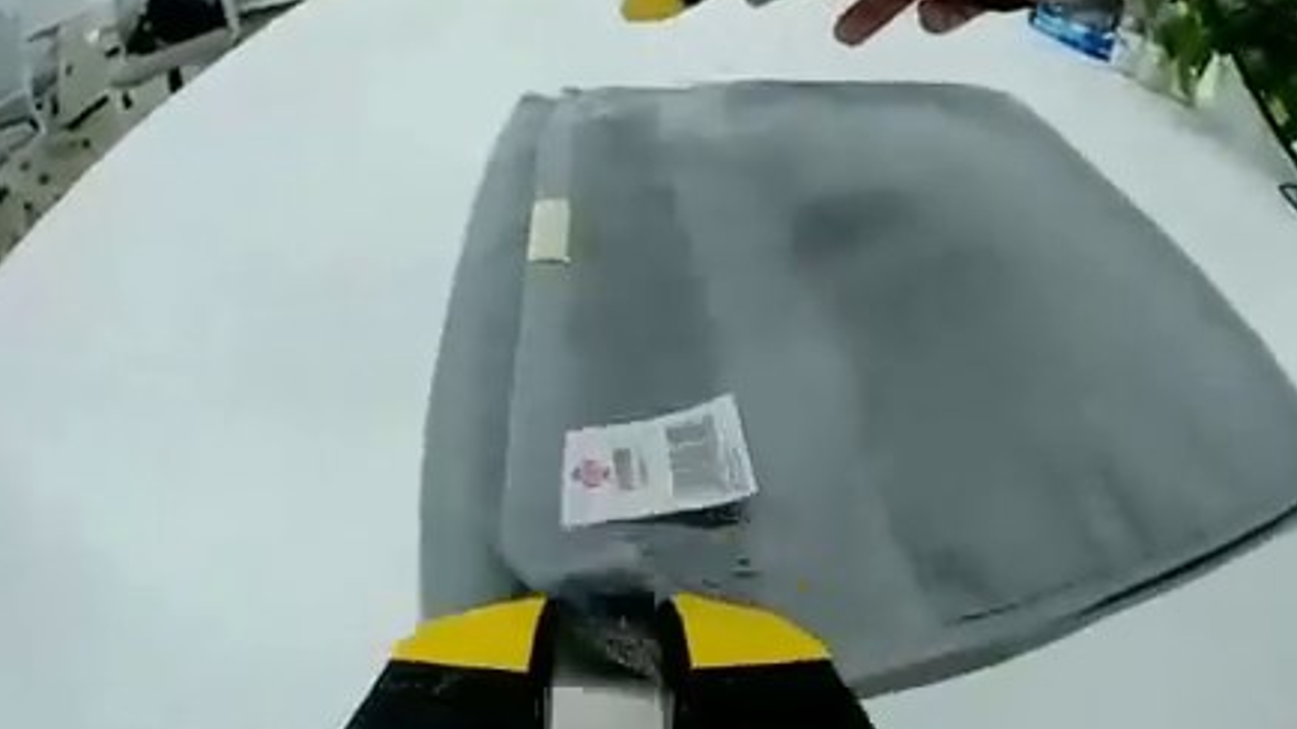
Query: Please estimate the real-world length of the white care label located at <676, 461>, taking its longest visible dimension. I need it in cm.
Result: 5.2
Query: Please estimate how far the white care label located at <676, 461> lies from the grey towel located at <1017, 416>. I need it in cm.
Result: 11.8
